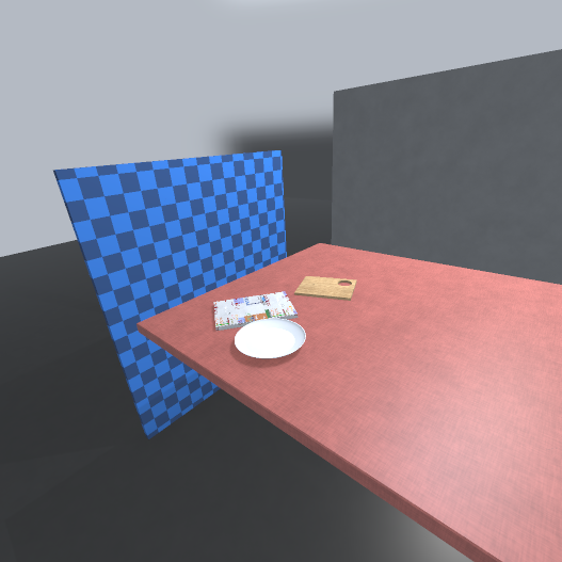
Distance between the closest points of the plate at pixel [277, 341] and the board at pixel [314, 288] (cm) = 17
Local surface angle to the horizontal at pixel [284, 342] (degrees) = 0
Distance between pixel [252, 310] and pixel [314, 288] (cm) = 22
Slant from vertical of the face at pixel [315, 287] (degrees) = 90
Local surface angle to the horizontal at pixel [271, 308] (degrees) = 0
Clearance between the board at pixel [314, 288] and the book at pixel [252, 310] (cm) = 3
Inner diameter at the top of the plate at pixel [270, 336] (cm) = 16
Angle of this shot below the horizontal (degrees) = 23
